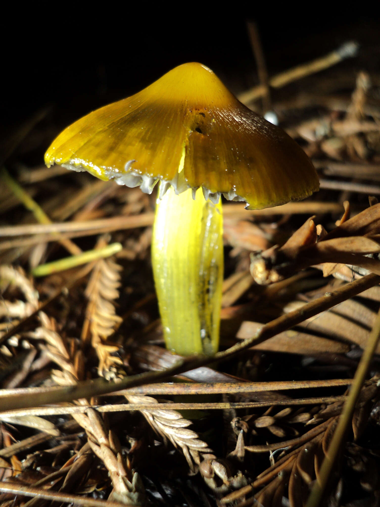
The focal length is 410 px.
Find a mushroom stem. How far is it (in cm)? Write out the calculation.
Pixel: (188, 270)
Endpoints: (185, 191), (192, 353)
Apparent span = √((192 − 185)² + (353 − 191)²) = 162 px
Real span ≈ 2.4 cm
Depth = focal length × real span / apparent span = 410 × 2.4 / 162 = 6.1 cm
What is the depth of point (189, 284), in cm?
6.0
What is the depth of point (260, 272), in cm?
4.5
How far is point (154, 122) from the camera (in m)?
0.049
